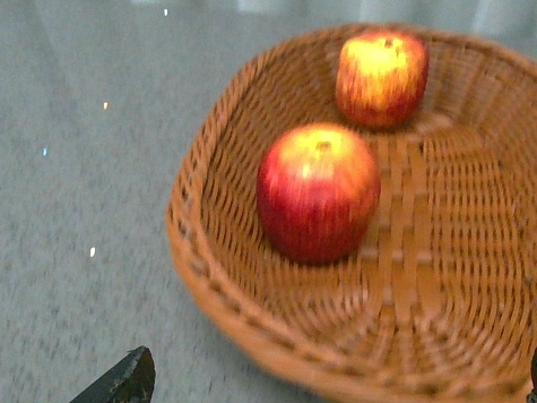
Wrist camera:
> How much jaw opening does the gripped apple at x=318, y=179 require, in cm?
6.5 cm
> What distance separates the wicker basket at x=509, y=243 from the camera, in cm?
27.7 cm
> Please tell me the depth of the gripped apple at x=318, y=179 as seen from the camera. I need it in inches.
8.9 in
